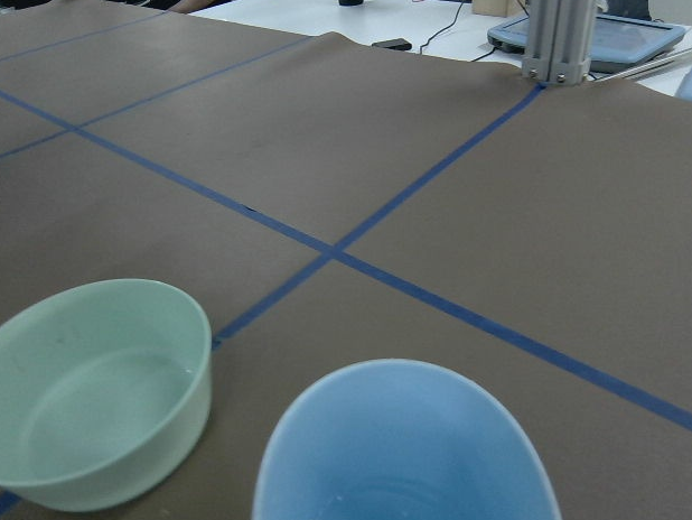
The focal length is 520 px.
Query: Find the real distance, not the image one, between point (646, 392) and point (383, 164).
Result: My estimate is 28.6 centimetres.
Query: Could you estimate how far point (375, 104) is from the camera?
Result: Roughly 57.9 centimetres from the viewpoint.
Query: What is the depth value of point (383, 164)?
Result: Roughly 46.9 centimetres.
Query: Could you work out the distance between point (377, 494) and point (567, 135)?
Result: They're about 40.7 centimetres apart.
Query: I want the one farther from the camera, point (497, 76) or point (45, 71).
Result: Point (45, 71), I'd say.
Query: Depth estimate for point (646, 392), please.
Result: Somewhere near 25.9 centimetres.
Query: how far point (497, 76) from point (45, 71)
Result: Around 67.2 centimetres, point to point.
